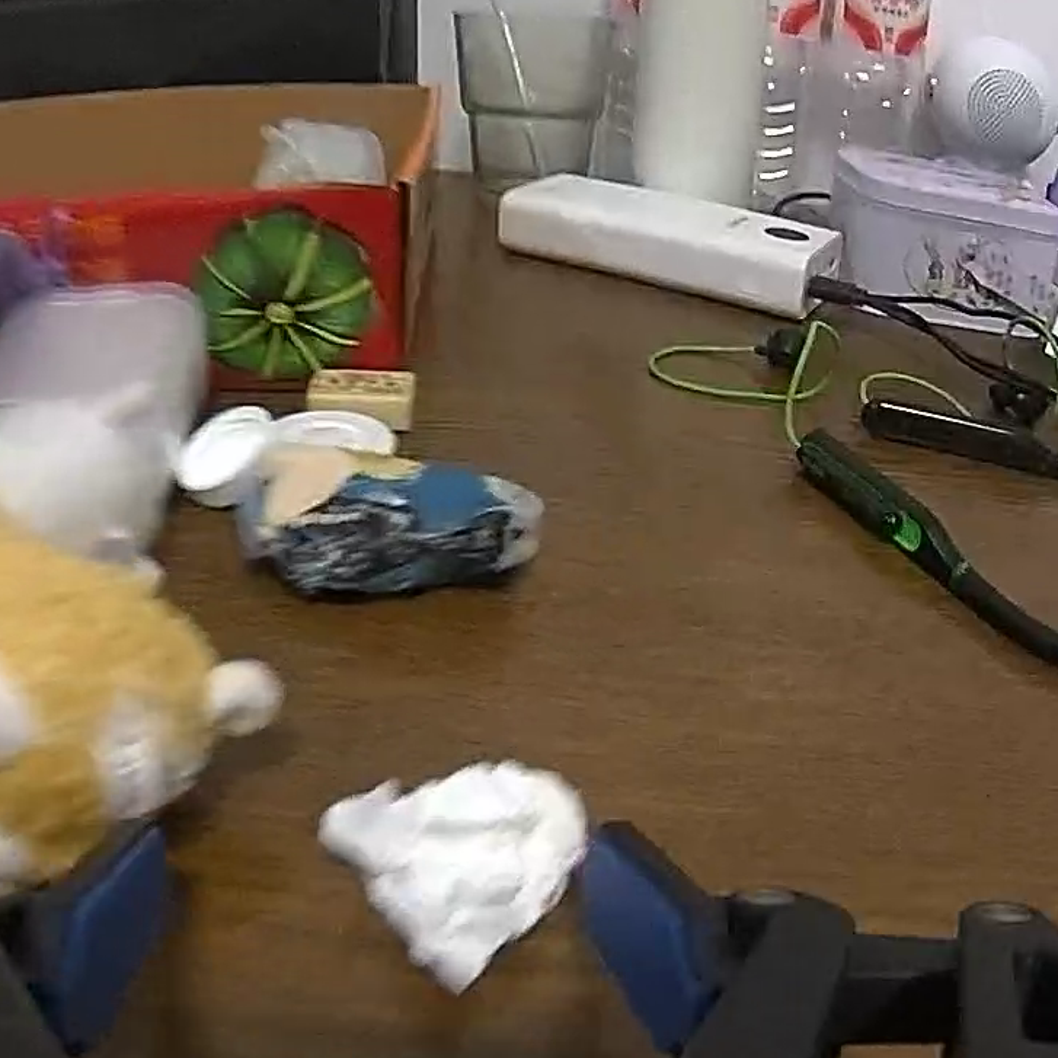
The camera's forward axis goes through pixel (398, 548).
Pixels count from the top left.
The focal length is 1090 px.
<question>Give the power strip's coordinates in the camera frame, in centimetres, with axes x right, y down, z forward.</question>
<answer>(12.4, -15.1, 44.4)</answer>
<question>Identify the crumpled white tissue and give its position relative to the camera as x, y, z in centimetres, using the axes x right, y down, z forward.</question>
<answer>(1.3, 4.6, 17.0)</answer>
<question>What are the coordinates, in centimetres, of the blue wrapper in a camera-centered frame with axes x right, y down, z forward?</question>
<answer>(0.2, -1.3, 25.6)</answer>
